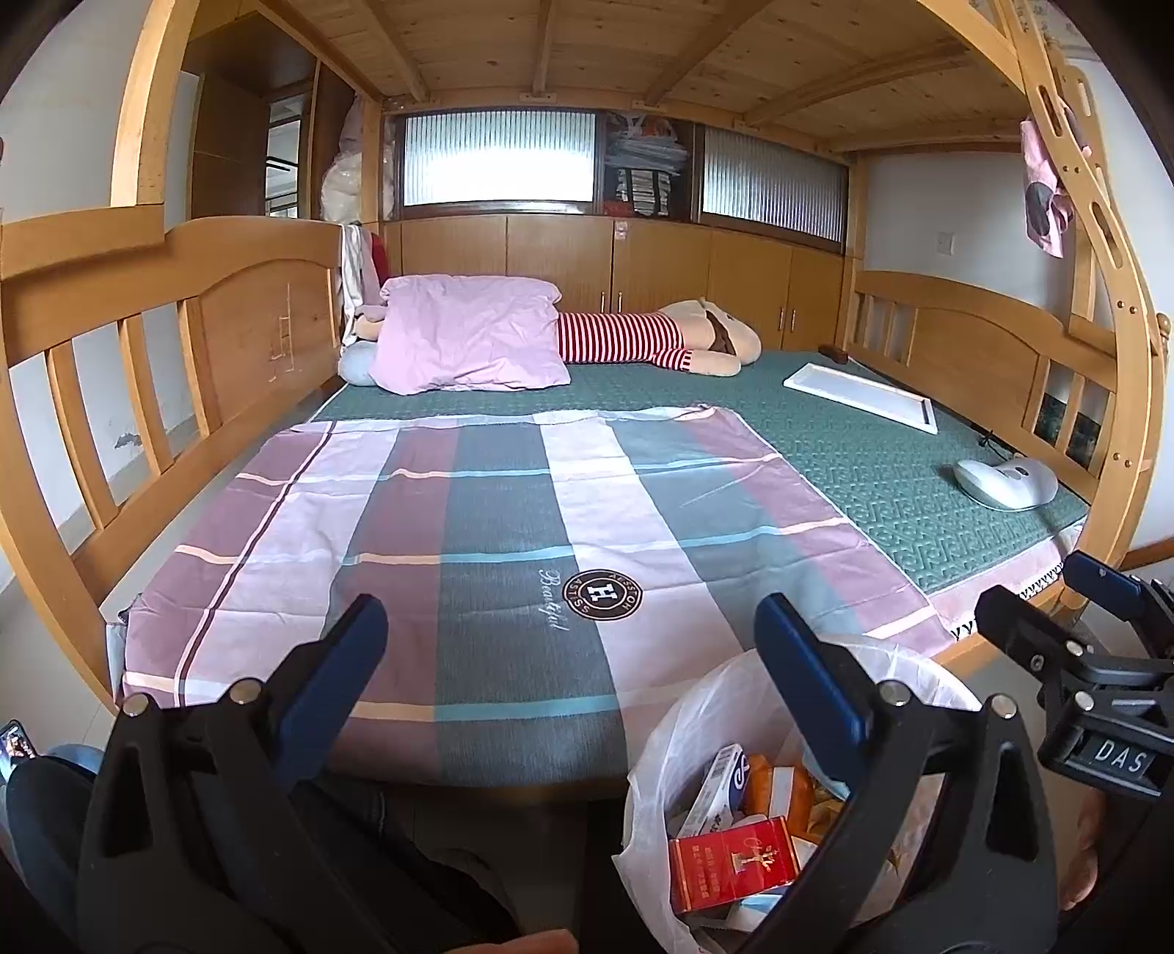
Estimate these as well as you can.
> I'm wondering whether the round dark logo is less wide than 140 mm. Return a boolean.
true
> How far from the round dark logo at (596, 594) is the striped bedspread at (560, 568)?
about 59 mm
